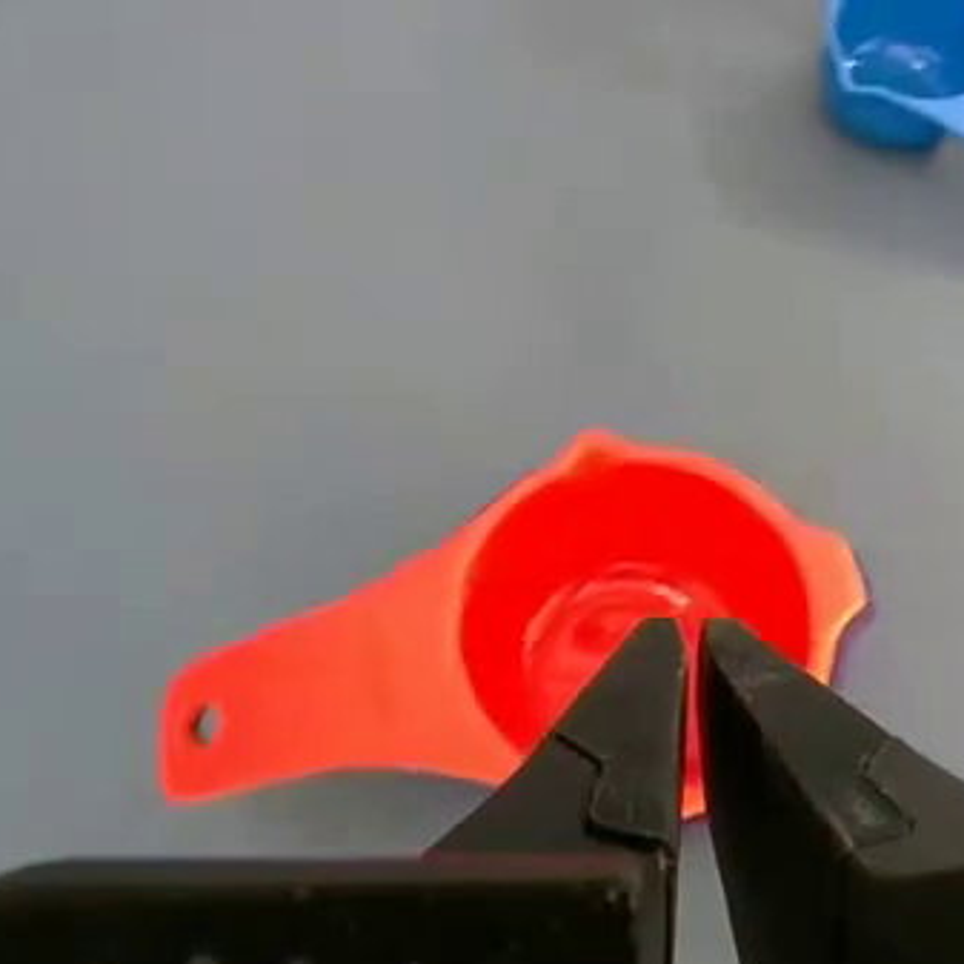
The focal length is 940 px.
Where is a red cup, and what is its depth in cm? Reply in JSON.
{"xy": [424, 673], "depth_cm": 18.5}
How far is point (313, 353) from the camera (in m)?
0.296
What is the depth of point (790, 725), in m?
0.077
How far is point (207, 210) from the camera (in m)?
0.324
